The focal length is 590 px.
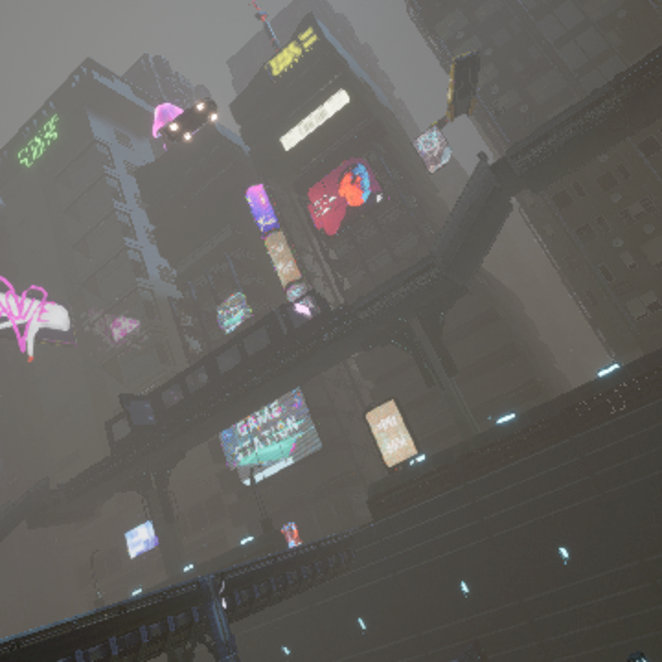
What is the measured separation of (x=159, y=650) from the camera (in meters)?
21.7

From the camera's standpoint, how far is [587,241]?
40688 mm

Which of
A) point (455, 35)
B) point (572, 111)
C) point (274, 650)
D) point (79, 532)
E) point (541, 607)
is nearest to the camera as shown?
point (541, 607)

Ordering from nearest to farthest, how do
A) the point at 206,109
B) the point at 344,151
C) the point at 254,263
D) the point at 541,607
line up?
the point at 541,607, the point at 206,109, the point at 344,151, the point at 254,263

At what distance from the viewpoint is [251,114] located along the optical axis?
5875cm

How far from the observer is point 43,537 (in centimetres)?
7383

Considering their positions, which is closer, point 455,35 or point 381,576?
point 381,576

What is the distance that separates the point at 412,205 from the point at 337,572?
2977cm

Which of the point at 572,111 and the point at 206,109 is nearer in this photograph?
the point at 572,111

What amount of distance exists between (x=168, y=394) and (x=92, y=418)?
12.0 m

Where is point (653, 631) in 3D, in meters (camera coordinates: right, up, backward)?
(14.32, -13.42, -27.92)

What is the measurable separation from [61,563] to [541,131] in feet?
241

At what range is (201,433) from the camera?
45918 mm

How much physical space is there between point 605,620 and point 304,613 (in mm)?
16530

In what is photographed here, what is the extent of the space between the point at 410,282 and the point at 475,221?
205 inches

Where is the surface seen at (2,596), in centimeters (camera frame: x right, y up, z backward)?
(-4164, -3339, -7284)

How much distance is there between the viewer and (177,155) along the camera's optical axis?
62330mm

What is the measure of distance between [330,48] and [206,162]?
16605 mm

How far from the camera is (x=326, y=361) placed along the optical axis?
41880mm

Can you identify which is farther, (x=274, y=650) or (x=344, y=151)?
(x=344, y=151)

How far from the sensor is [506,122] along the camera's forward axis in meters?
44.3

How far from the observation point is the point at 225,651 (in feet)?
76.1

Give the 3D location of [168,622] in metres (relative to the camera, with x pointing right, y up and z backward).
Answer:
(-6.06, -10.65, -21.62)
